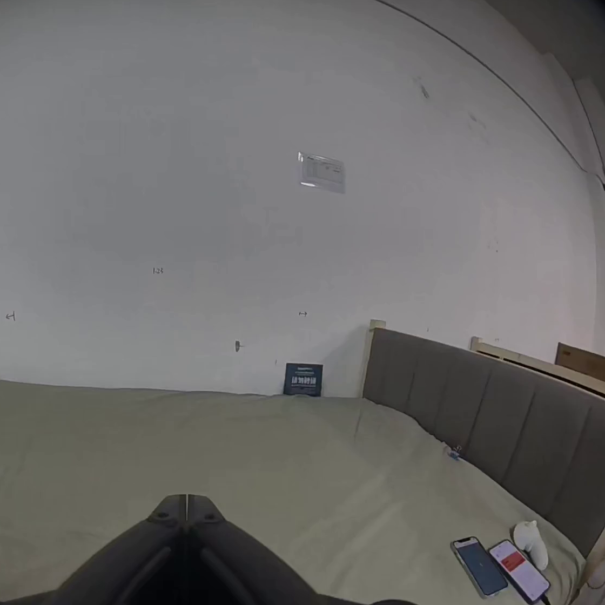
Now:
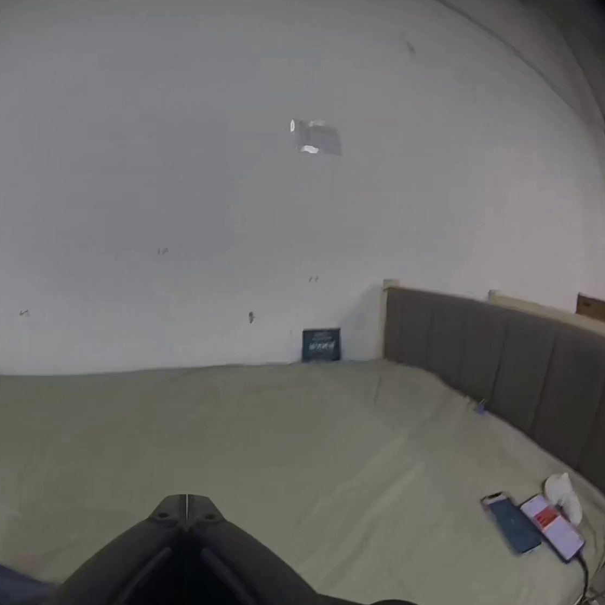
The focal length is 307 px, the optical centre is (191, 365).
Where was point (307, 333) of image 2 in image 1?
[290, 366]
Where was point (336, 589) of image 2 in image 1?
out of view
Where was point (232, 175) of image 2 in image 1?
[234, 203]
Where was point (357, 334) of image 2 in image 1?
[339, 372]
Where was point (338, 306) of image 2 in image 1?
[323, 342]
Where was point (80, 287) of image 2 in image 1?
[70, 296]
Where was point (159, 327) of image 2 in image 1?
[145, 346]
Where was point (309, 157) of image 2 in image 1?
[309, 191]
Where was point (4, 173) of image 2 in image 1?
[8, 170]
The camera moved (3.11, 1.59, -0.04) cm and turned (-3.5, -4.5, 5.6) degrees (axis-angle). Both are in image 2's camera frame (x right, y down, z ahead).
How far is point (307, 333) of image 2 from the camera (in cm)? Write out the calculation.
In image 1: (290, 366)
Lens distortion: small
With the camera's turn undone = (290, 366) rotated by (3.5, 4.5, -5.6) degrees = (316, 336)
Parallax in x = 316 - 307 = 9 px, too small to triangulate
Estimated depth ~ 121.9 cm
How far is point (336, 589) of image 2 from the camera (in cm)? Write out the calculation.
In image 1: out of view, so can't triangulate
Estimated depth ~ 28.2 cm
